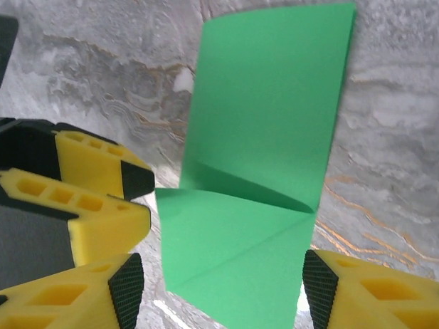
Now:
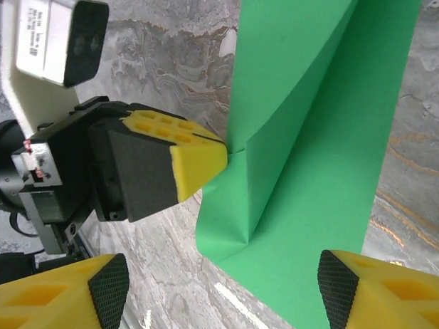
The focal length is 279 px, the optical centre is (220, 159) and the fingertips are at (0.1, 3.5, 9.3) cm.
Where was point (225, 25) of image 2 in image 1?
[180, 62]
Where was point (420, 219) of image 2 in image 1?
[348, 243]
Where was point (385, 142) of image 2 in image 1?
[322, 182]
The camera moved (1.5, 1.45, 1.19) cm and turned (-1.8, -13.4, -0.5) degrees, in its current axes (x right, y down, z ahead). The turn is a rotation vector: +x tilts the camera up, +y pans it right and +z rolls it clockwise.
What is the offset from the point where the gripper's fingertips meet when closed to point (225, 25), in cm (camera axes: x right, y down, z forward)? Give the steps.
In image 1: (180, 62)
Lens distortion: small
Corrected for the turn = (180, 62) rotated by (1.8, 13.4, 0.5) degrees = (246, 53)
Disparity in y = 53 - 25 = 28 px
Pixels from centre = 53 - 159 = -106 px
Depth = (focal length * move down - pixels from centre * move ahead) / disparity = (279 * 1.45 - (-106) * 1.19) / 28 = (404.55 - (-126.14)) / 28 = 530.69 / 28 = 19.0 cm
Right of the camera = (x - centre x) * depth / focal length = (225 - 220) * 19.0 / 279 = 0.3 cm
Down from the camera = (y - centre y) * depth / focal length = (25 - 159) * 19.0 / 279 = -9.1 cm
From the fingertips = (right, down, depth) - fingertips = (0.3, -9.1, 19.0) - (0.1, 3.5, 9.3) = (0.2, -12.6, 9.7) cm
Between the fingers? no
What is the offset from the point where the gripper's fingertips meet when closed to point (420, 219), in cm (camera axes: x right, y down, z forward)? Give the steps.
In image 1: (348, 243)
Lens distortion: small
Corrected for the turn = (348, 243) rotated by (1.8, 13.4, 0.5) degrees = (436, 247)
Disparity in y = 247 - 219 = 28 px
Pixels from centre = 247 - 159 = 88 px
Depth = (focal length * move down - pixels from centre * move ahead) / disparity = (279 * 1.45 - 88 * 1.19) / 28 = (404.55 - 104.72) / 28 = 299.83 / 28 = 10.7 cm
Right of the camera = (x - centre x) * depth / focal length = (420 - 220) * 10.7 / 279 = 7.7 cm
Down from the camera = (y - centre y) * depth / focal length = (219 - 159) * 10.7 / 279 = 2.3 cm
From the fingertips = (right, down, depth) - fingertips = (7.7, 2.3, 10.7) - (0.1, 3.5, 9.3) = (7.6, -1.2, 1.4) cm
Between the fingers? no
